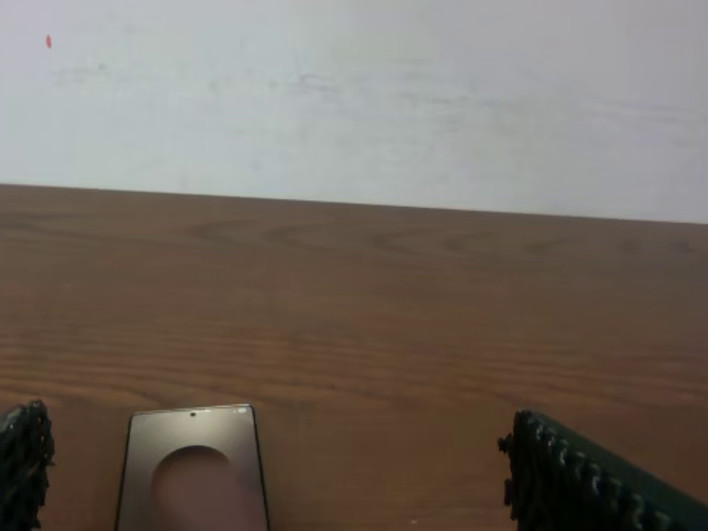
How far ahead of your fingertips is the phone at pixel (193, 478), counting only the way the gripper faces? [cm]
11.5 cm

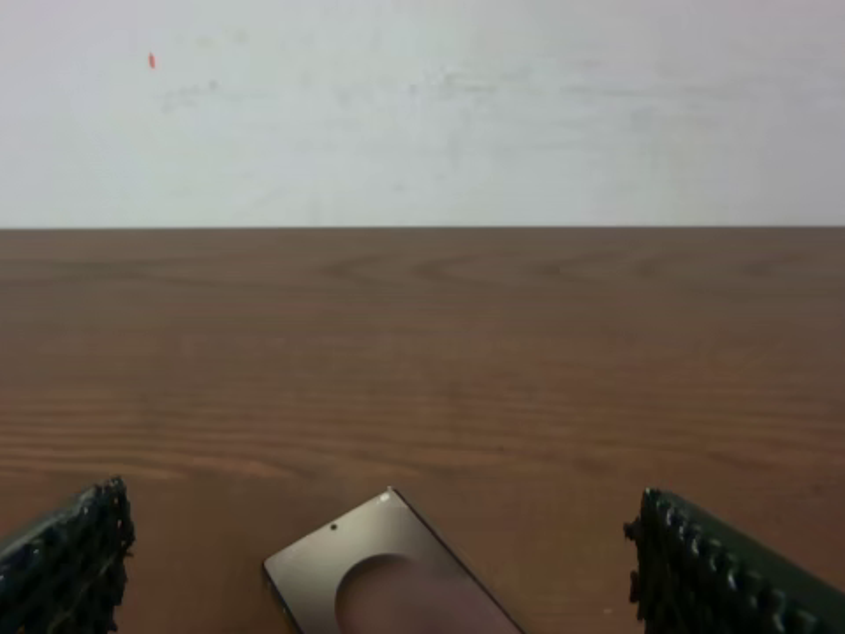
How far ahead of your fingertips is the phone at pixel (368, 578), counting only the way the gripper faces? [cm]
10.6 cm

